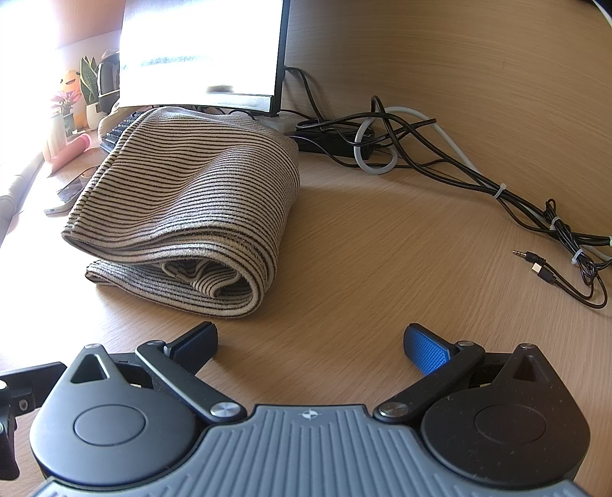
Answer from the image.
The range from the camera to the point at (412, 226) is 0.24 m.
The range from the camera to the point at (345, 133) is 0.35 m.
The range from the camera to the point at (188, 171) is 0.19 m.
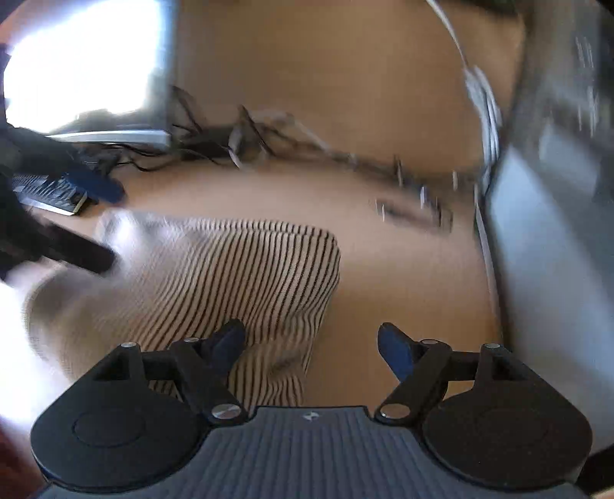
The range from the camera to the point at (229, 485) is 0.03 m.
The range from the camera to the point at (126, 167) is 0.40 m.
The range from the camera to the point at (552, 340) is 0.12 m.
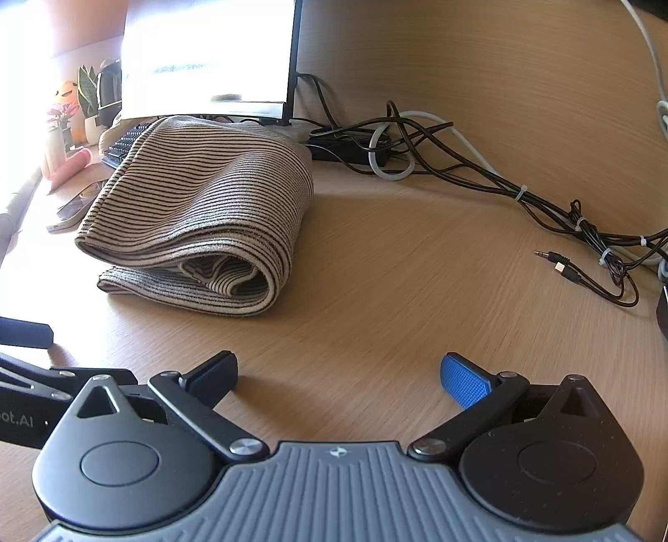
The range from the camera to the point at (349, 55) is 0.37 m.
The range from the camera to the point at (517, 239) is 0.25 m.
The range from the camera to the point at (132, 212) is 0.17 m.
